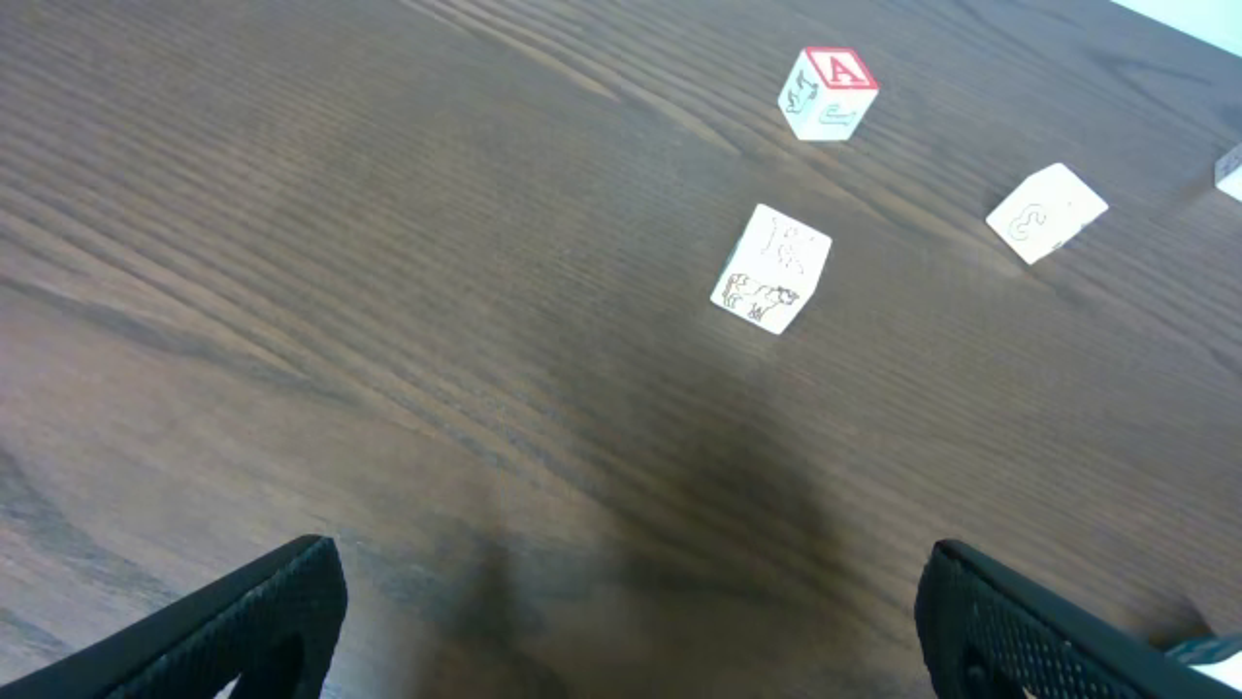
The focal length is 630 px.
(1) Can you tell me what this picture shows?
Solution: A few small, mostly white blocks are scattered on a dark wooden surface, with two black gripper fingers reaching in from the bottom.
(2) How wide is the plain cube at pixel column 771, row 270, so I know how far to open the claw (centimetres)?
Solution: around 3.2 centimeters
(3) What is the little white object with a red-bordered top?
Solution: It is a toy alphabet block.
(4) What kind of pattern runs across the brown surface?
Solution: Streaky wood grain
